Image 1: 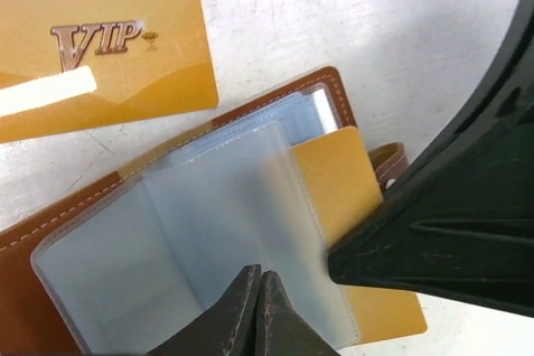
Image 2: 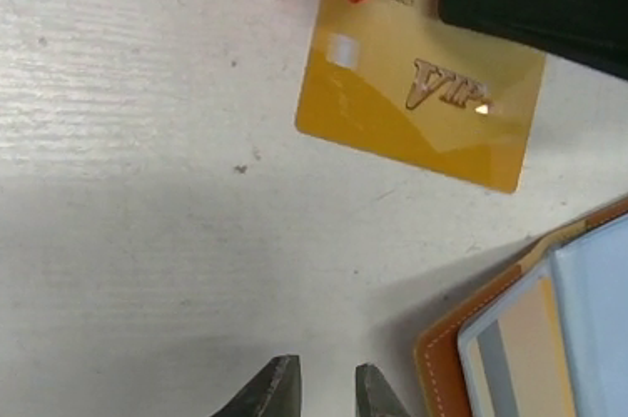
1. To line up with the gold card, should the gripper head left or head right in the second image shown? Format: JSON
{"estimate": "right"}
